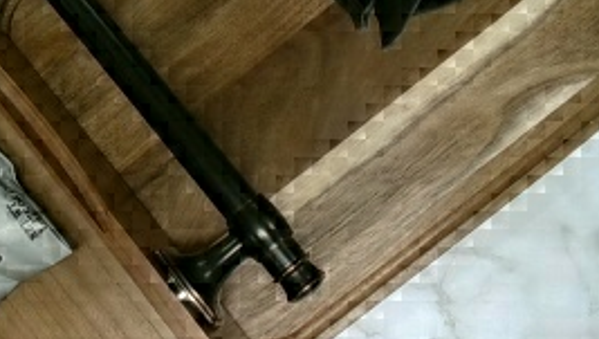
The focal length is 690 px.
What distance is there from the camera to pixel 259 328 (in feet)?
1.41

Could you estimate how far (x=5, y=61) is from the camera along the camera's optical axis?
374mm

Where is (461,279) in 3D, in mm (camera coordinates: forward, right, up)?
(443, 100, -68)

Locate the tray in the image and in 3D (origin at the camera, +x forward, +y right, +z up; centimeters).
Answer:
(474,113), at (44.2, 10.9, 3.5)

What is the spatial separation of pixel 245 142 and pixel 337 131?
5.9 centimetres

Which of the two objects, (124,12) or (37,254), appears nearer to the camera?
(37,254)

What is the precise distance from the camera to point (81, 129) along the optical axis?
0.43 meters

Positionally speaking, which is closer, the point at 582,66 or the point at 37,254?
the point at 37,254

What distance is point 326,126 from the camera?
442mm

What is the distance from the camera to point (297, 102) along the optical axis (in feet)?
1.45

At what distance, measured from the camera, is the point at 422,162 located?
0.44 meters

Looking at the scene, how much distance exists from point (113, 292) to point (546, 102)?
0.29 metres

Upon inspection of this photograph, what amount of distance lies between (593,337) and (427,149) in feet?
0.49

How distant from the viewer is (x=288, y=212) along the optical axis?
437mm

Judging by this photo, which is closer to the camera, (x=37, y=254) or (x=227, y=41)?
(x=37, y=254)

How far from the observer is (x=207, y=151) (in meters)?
0.37

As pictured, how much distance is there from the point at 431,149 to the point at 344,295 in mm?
106

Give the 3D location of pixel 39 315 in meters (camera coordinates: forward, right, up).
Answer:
(0.415, -0.159, -0.089)
